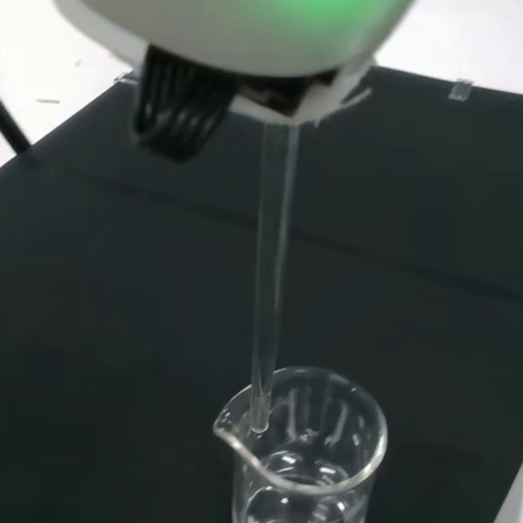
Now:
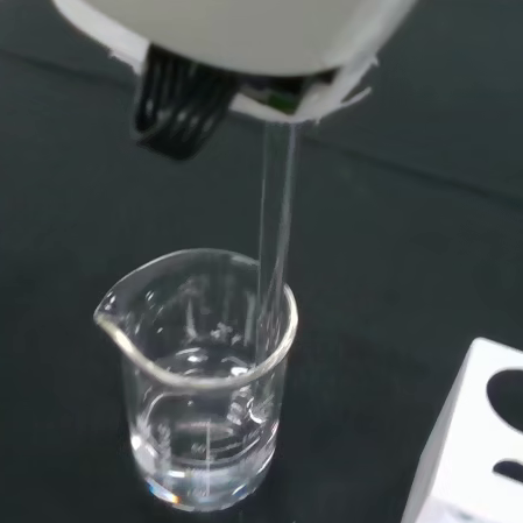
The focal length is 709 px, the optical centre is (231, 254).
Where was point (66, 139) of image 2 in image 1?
[143, 252]
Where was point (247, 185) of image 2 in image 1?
[306, 293]
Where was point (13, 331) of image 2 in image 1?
[115, 432]
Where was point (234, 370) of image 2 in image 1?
[322, 470]
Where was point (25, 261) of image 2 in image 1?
[118, 367]
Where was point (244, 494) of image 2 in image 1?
out of view
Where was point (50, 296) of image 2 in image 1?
[144, 399]
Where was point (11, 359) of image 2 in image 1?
[116, 458]
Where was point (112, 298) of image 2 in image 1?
[227, 413]
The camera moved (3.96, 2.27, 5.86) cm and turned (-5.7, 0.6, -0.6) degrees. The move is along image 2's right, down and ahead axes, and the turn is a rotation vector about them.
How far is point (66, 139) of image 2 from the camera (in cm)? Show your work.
Match in image 1: (143, 252)
Lens distortion: small
Without the rotation = (143, 252) rotated by (5.7, -0.6, 0.6) degrees = (135, 180)
Disparity in x = 135 - 66 = 69 px
Pixels from centre = 135 - 231 = -96 px
Depth = (focal length * move right - pixels from centre * move ahead) / disparity = (709 * 3.96 - (-96) * 5.86) / 69 = (2807.64 - (-562.56)) / 69 = 3370.2 / 69 = 48.8 cm
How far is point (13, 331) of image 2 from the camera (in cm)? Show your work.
Match in image 1: (115, 432)
Lens distortion: small
Without the rotation = (115, 432) rotated by (5.7, -0.6, 0.6) degrees = (108, 358)
Disparity in x = 108 - 13 = 95 px
Pixels from centre = 108 - 231 = -123 px
Depth = (focal length * move right - pixels from centre * move ahead) / disparity = (709 * 3.96 - (-123) * 5.86) / 95 = (2807.64 - (-720.78)) / 95 = 3528.42 / 95 = 37.1 cm
